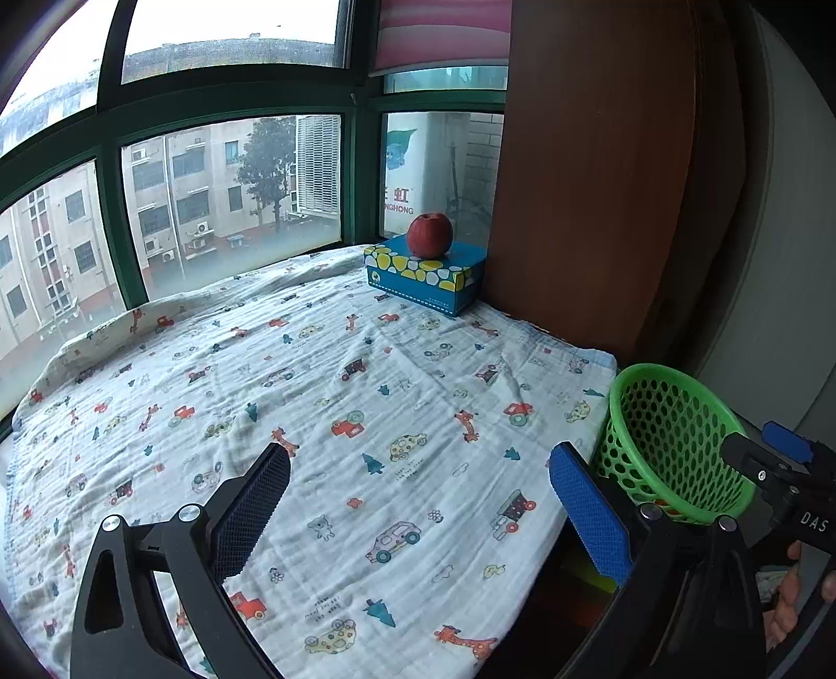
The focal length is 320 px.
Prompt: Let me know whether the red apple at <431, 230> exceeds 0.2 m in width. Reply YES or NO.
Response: NO

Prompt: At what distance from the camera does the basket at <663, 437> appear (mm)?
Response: about 416 mm

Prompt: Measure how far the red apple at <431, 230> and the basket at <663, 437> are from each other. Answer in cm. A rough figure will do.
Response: about 55 cm

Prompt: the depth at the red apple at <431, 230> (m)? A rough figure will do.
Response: about 0.54 m

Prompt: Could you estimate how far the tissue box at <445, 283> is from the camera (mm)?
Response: about 537 mm

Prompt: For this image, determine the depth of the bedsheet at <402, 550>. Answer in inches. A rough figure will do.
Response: about 10 in

